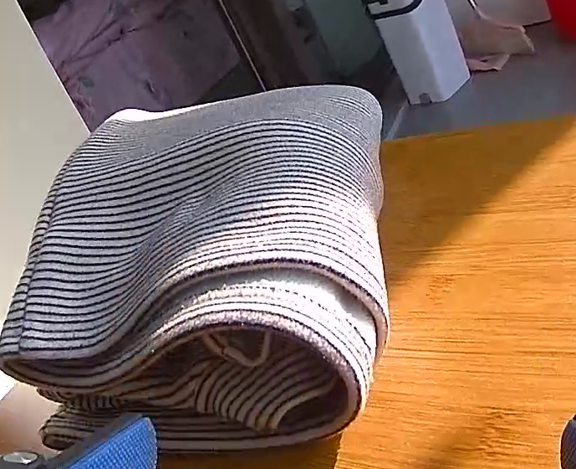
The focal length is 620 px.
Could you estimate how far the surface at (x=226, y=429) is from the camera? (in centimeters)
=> 21.9 cm
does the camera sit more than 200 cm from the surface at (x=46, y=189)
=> No
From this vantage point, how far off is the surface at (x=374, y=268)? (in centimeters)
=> 19.3 cm
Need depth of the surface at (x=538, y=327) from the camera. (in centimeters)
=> 19.9 cm
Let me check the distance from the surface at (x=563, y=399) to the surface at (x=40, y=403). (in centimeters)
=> 27.3 cm
